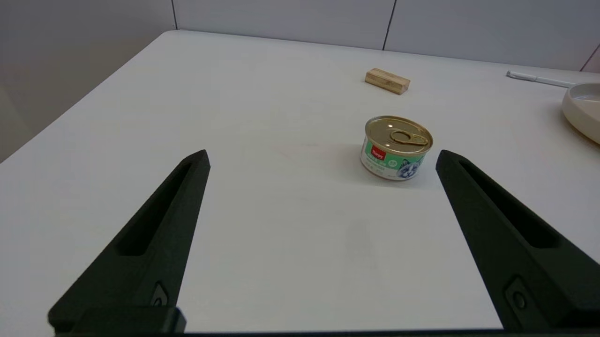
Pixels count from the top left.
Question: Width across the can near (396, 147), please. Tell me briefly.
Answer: Close to 6.2 centimeters.

